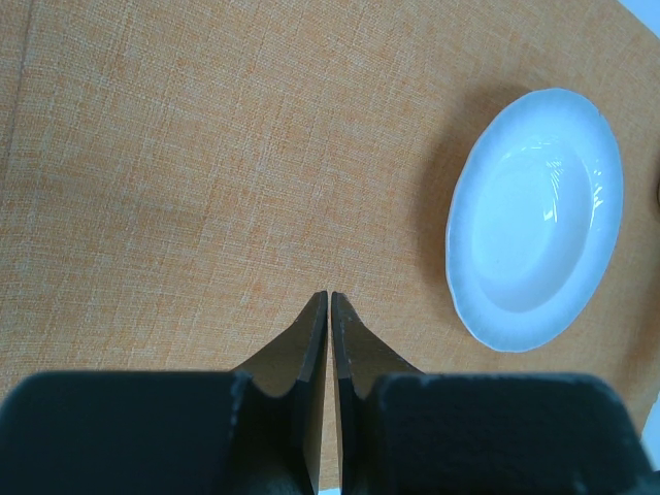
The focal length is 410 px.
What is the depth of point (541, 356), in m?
0.41
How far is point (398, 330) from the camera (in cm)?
30.3
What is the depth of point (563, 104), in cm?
28.9
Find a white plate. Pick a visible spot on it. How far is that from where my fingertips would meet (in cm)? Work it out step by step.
Where the fingertips would meet: at (327, 300), depth ≈ 14.9 cm
White plate: at (537, 203), depth ≈ 34.2 cm
Forward = object depth - fingertip depth = 34.2 - 14.9 = 19.3 cm
Right of the fingertips ≈ 17.7 cm
Down from the fingertips ≈ -6.0 cm
Straight-line distance = √(forward² + right² + down²) = √(19.3² + 17.7² + (-6.0)²) = 26.9 cm
